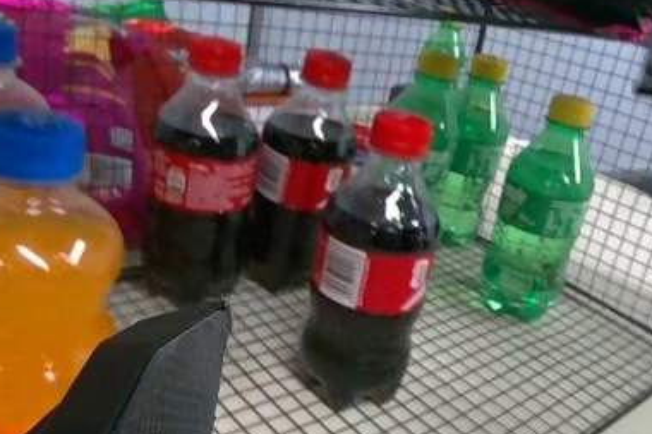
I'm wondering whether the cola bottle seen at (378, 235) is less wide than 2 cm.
No
